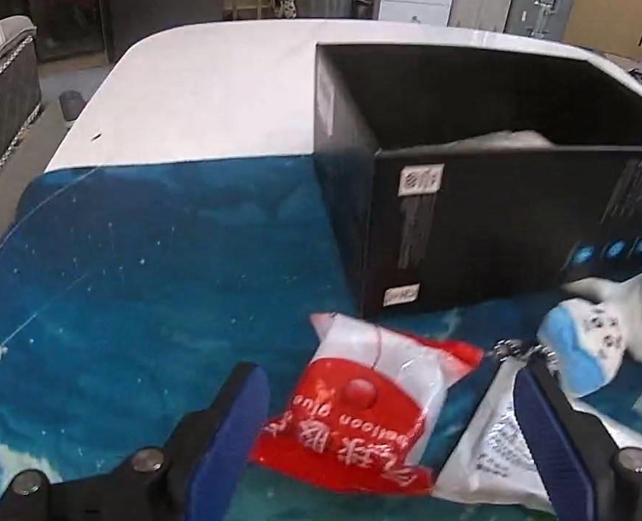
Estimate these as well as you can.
[request] For this image, determine the depth of the red-and-white plastic bag near (366, 410). Answer in centimetres. Digits only.
[reply] 12.2
[request] From the surface at (588, 387), how far is the surface at (514, 334), in centimetres? Digits only.
[reply] 4.3
[request] please estimate depth for the surface at (188, 455)
Answer in centimetres. Digits only.
[reply] 7.7
